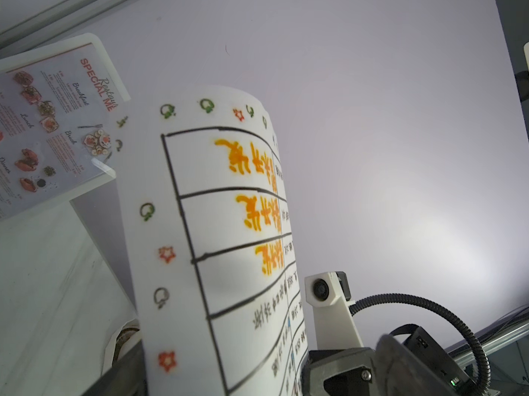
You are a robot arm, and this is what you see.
- Vertical fingertip aim correction toward the small photo card near column 21, row 129 (wrist cam): up
- the small photo card near column 21, row 129 offset from gripper (L/R) (inches; count right as positive): -12.4
- the small photo card near column 21, row 129 along-axis offset from the gripper tips (inches): 10.2
